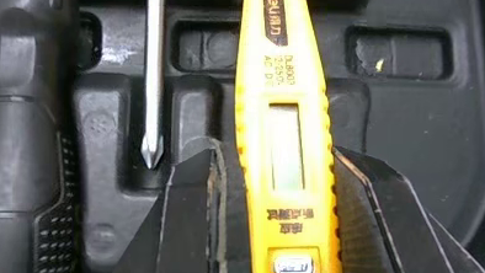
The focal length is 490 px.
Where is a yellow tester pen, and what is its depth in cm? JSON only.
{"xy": [286, 169], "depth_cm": 8.9}
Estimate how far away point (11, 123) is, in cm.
10.5
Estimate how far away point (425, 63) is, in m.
0.13
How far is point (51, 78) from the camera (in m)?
0.11
